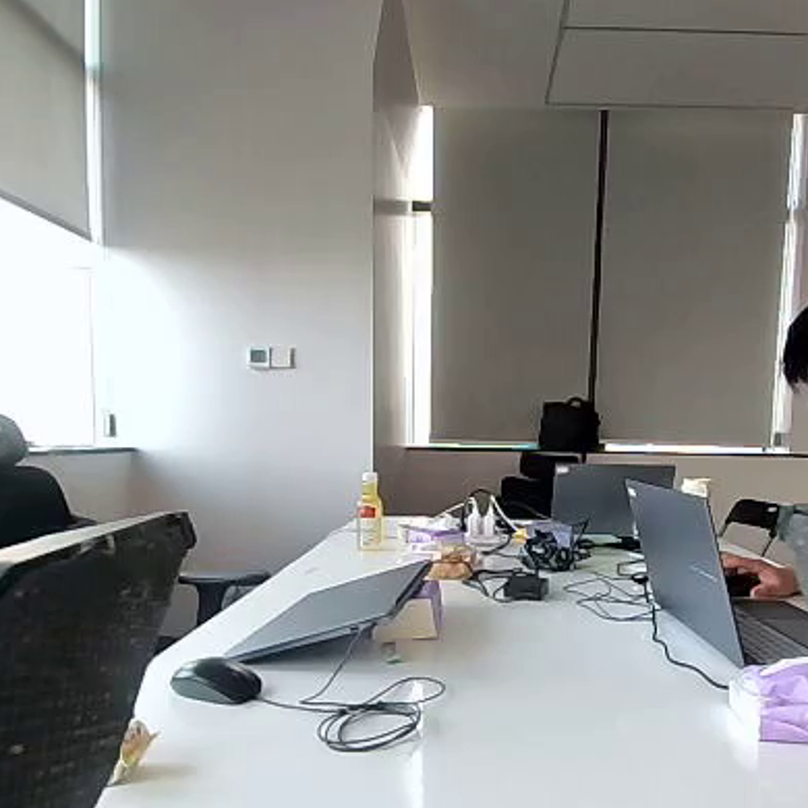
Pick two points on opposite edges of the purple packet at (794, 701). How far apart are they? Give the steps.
Physical size: about 8.0 cm
Endpoints: (794, 659), (794, 742)
Apparent size = 742 - 659 = 83 px
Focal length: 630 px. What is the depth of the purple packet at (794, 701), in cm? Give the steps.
Distance = focal length * physical size / apparent size = 630 * 8.0 / 83 = 60.7 cm
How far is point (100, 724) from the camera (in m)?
0.072
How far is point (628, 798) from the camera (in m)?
0.533
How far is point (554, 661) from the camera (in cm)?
83.7
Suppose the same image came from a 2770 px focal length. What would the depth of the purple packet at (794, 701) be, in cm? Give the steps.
Distance = focal length * physical size / apparent size = 2770 * 8.0 / 83 = 267.0 cm
